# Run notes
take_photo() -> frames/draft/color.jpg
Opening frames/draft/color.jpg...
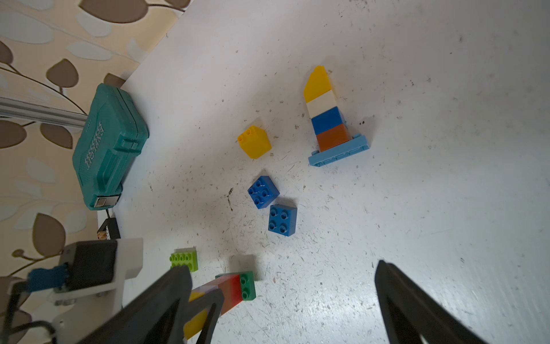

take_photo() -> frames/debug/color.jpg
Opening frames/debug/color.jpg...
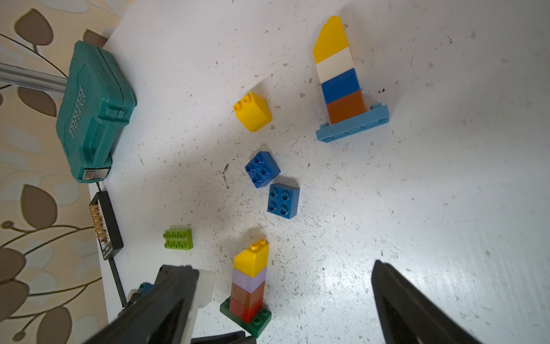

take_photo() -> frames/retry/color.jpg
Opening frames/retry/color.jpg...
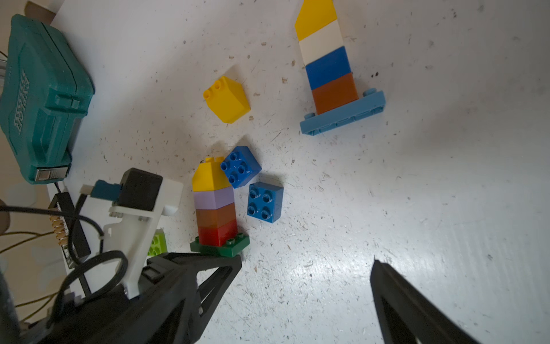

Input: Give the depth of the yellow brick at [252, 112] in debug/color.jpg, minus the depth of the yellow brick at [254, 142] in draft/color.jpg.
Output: -3.5 cm
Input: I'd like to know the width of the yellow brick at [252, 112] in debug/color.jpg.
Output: 4.1 cm
